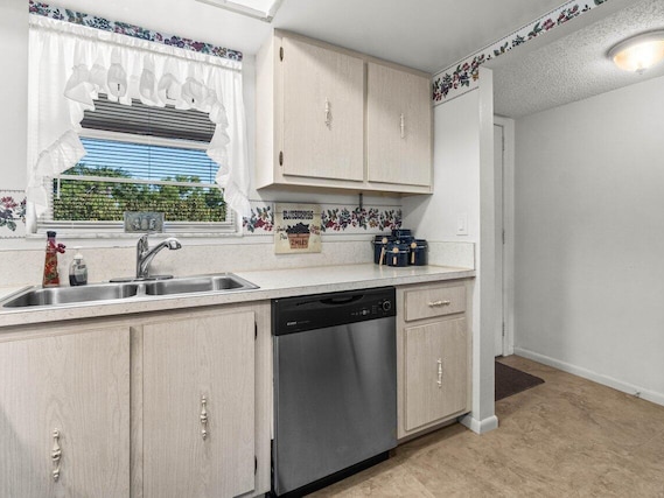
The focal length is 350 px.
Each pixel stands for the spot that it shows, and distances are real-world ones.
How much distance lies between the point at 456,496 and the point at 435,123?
2100 millimetres

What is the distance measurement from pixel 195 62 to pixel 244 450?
6.45 feet

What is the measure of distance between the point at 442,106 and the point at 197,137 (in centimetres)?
154

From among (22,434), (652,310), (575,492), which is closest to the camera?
(22,434)

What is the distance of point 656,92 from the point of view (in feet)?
7.55

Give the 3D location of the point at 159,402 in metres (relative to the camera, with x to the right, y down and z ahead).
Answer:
(-0.62, 0.55, 1.28)

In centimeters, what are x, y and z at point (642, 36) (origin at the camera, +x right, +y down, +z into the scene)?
(165, -113, 180)

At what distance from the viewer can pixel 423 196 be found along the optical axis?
2433 millimetres

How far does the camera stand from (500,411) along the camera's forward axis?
2.25m

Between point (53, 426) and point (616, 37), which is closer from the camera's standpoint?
point (53, 426)

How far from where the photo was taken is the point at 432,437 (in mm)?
1984

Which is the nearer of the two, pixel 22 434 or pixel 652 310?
pixel 22 434

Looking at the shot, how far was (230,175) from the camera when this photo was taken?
80.2 inches

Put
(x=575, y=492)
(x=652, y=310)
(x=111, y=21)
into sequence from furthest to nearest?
(x=652, y=310), (x=111, y=21), (x=575, y=492)

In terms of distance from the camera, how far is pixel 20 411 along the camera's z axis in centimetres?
111

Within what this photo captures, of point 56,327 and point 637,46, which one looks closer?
point 56,327

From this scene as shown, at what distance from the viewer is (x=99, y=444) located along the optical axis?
1.20 metres

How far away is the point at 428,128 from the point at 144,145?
5.59ft

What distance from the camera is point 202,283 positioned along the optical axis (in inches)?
72.2

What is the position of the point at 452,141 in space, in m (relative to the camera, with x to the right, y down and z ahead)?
(0.76, -0.68, 2.19)

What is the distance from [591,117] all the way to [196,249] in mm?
3042

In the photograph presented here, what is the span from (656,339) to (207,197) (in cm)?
313

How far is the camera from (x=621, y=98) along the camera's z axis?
249 cm
